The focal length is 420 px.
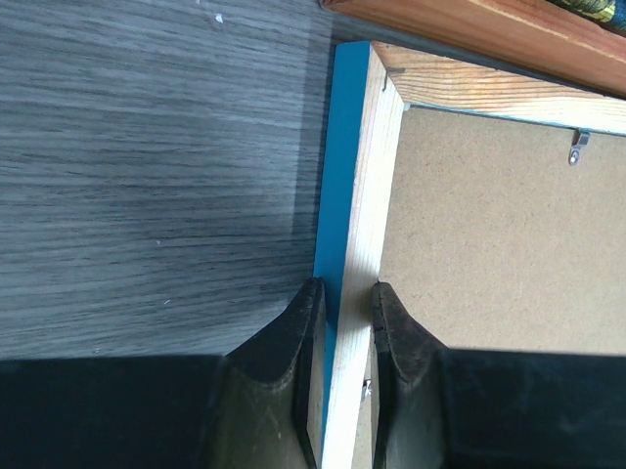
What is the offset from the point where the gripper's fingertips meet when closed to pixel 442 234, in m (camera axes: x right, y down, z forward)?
(0.040, -0.019, 0.016)

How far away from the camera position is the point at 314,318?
106 millimetres

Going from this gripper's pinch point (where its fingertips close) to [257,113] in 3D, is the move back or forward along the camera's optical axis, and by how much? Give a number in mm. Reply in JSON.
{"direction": "back", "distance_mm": 24}

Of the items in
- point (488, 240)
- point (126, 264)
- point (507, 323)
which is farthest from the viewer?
point (507, 323)

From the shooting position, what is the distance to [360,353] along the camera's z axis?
0.501 feet

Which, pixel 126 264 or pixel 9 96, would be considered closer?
pixel 9 96

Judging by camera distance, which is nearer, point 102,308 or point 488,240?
point 102,308

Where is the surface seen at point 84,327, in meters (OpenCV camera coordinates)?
(-0.062, 0.026, 0.122)

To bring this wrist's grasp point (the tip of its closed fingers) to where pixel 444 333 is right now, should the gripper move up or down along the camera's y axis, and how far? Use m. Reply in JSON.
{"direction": "down", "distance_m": 0.026}

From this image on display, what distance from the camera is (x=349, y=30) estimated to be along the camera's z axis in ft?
0.422

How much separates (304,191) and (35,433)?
0.367 ft

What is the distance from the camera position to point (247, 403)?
4.5 cm

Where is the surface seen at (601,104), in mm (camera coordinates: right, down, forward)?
(124, -56, 170)

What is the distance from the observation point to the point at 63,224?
11.2 centimetres

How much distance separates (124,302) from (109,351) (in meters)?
0.016

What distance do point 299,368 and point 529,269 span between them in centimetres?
16.7

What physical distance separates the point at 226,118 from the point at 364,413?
12.7 centimetres

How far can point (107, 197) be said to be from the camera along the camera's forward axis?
0.374ft

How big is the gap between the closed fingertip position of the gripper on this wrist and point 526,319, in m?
0.121

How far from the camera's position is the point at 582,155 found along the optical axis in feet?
0.632

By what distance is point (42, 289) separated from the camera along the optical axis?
0.114 meters

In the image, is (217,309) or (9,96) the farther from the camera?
(217,309)

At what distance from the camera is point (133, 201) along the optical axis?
0.117m

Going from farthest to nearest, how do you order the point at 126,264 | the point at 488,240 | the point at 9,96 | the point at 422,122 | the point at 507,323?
1. the point at 507,323
2. the point at 488,240
3. the point at 422,122
4. the point at 126,264
5. the point at 9,96

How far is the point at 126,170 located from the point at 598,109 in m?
0.185

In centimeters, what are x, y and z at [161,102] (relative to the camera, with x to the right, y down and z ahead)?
(-3.9, -3.4, 11.3)

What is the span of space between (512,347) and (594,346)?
0.092 m
